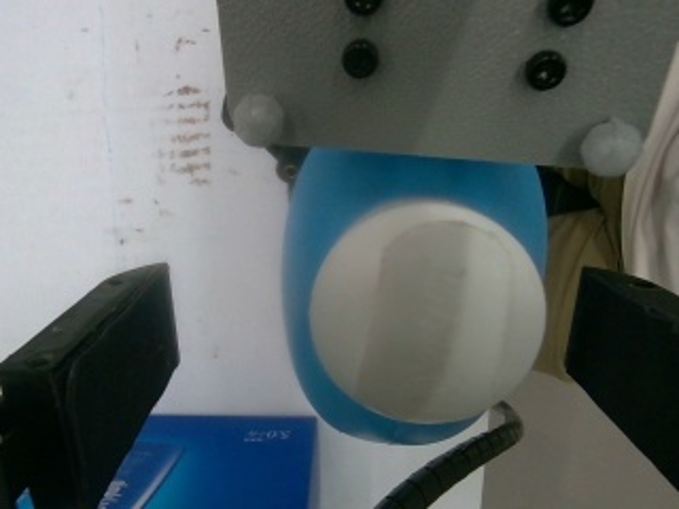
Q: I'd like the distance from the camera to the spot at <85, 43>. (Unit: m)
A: about 0.328 metres
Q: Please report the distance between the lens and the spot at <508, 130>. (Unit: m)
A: about 0.074 metres
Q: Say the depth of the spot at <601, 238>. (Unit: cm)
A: about 47.7 centimetres
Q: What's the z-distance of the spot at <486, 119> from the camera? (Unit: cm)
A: about 7.3 centimetres
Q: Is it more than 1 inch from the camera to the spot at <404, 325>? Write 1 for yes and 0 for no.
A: 1
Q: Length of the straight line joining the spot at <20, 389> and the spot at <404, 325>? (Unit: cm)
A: about 6.0 centimetres
